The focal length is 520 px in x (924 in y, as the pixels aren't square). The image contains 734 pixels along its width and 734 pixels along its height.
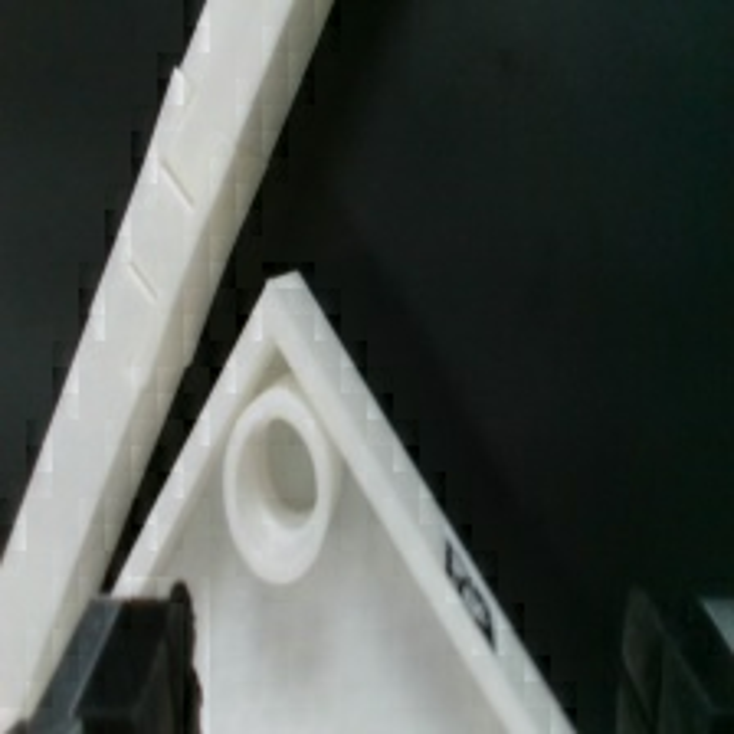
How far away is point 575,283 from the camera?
6.68 inches

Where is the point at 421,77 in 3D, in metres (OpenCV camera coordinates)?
(0.016, -0.053, 0.171)

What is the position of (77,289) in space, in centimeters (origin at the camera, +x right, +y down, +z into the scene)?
(-10.9, -1.5, 19.2)

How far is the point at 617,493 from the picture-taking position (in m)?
0.173

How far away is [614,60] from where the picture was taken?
0.536 ft

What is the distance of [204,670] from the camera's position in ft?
0.630

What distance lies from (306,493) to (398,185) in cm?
6.8

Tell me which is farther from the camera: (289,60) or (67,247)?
(67,247)

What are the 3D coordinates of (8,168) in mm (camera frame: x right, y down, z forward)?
(-135, -40, 192)

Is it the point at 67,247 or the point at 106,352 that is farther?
the point at 67,247

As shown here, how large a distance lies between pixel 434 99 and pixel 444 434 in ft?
0.208

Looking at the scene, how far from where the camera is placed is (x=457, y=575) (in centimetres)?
16.1

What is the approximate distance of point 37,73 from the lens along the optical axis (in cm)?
18.8

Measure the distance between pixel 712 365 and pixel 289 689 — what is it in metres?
0.155

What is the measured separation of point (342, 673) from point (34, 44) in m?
0.169

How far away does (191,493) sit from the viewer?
0.533 feet

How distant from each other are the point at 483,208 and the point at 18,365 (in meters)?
0.176

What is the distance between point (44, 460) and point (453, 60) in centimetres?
15.0

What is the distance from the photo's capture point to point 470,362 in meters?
0.176

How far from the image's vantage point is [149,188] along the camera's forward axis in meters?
0.155

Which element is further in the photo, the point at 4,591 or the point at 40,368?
the point at 40,368
